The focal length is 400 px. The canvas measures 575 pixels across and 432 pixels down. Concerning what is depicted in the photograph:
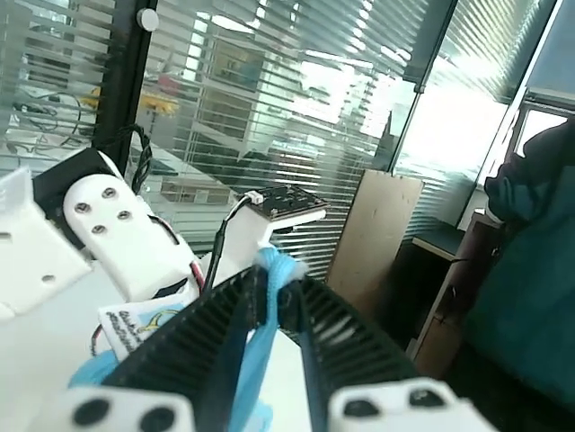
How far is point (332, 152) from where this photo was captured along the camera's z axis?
1.221 metres

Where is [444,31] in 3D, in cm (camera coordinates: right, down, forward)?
(47.6, -59.8, 131.6)

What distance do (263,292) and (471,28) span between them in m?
1.566

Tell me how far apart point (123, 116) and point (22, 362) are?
1.395ft

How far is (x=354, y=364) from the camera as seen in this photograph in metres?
0.091

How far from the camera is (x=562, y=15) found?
175.9 centimetres

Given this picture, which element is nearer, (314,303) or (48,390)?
(314,303)

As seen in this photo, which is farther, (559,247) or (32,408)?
(559,247)

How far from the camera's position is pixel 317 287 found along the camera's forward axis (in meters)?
0.119

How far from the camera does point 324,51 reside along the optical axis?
1.028 meters

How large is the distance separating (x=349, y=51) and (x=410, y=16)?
25.1cm

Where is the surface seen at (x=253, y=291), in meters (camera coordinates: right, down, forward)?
(-0.013, 0.023, 0.123)

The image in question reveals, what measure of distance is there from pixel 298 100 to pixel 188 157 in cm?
33.6

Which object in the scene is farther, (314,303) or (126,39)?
(126,39)

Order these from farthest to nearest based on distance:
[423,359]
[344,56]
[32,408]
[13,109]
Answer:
[423,359] → [344,56] → [13,109] → [32,408]

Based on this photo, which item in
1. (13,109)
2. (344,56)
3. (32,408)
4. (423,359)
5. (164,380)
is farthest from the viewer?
(423,359)

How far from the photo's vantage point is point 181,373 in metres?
0.087

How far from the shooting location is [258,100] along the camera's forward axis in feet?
3.160

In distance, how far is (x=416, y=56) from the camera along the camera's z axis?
1284 millimetres

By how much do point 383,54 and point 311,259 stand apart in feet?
2.217

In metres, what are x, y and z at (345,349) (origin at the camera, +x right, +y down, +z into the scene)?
(0.011, 0.031, 0.095)

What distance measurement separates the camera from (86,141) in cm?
73.7

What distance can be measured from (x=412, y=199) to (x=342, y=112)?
2.134 feet
